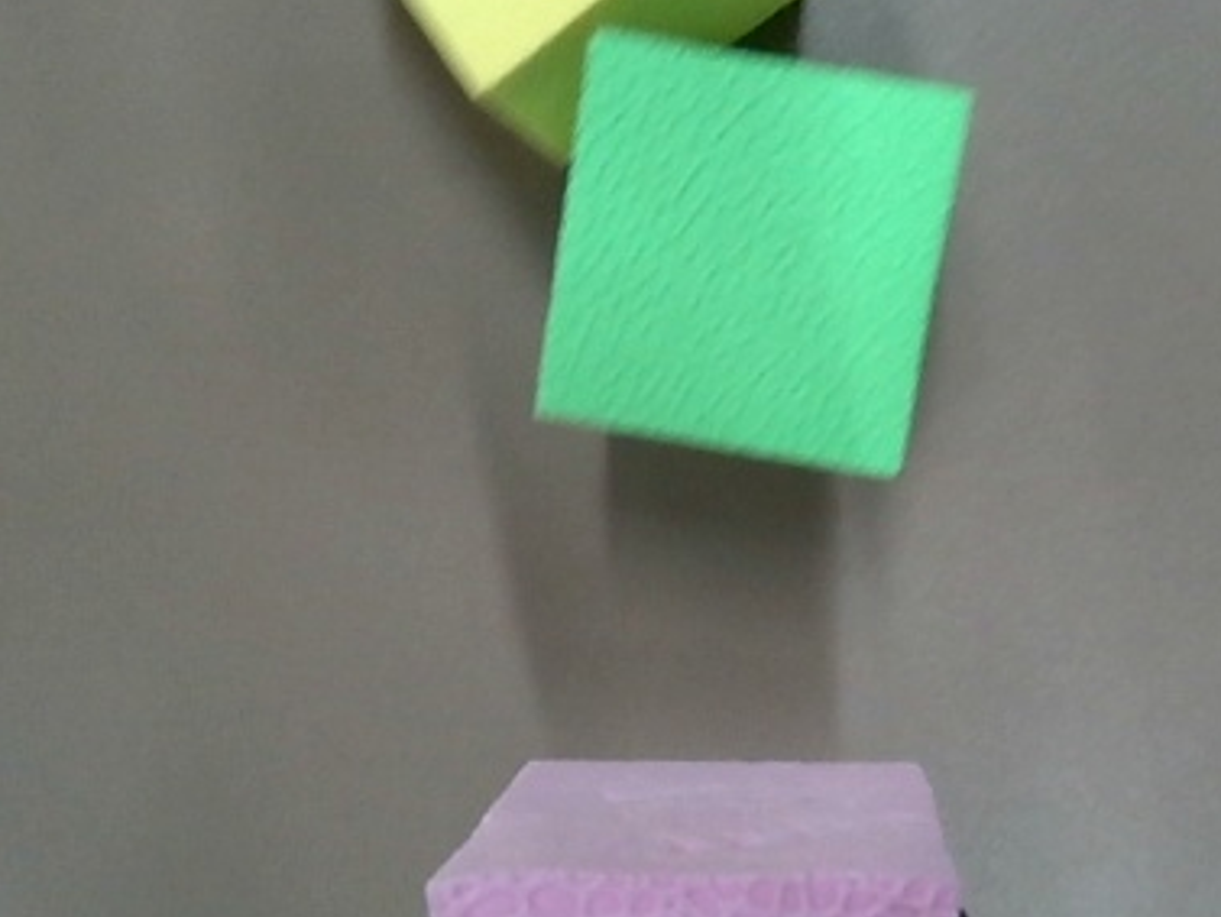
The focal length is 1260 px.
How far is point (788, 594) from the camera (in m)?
0.27
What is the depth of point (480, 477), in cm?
26.7
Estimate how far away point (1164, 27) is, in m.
0.25
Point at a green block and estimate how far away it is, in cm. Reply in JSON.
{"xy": [756, 202], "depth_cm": 19.6}
